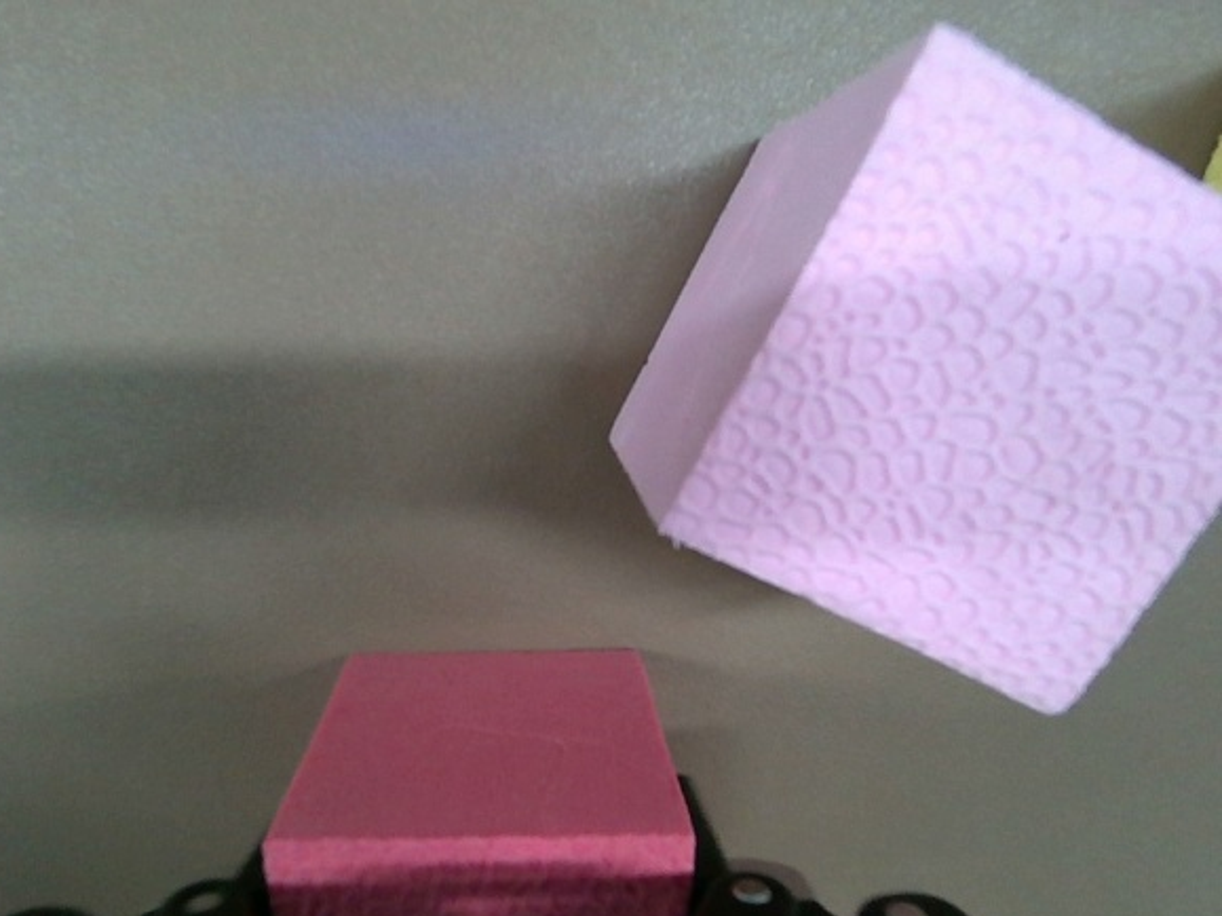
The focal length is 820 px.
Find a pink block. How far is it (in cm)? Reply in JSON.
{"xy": [923, 402], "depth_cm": 9.1}
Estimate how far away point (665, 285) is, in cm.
14.8
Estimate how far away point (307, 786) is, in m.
0.123
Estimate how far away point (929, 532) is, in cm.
9.5
